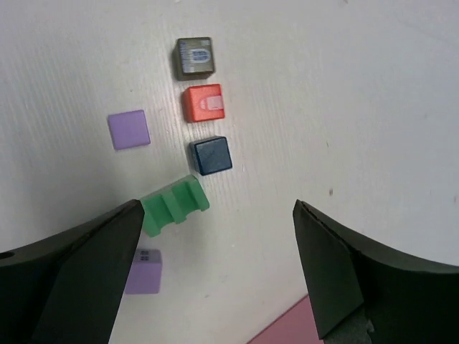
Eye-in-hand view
From the camera's view, can you rule out the plain purple cube located at (x=128, y=125) being to the right of the blue block located at (x=211, y=155)?
a: no b: yes
b
Asked which side of the blue block located at (x=211, y=155) the plain purple cube located at (x=128, y=125) is on, which answer would be the truth, right or left?
a: right b: left
b
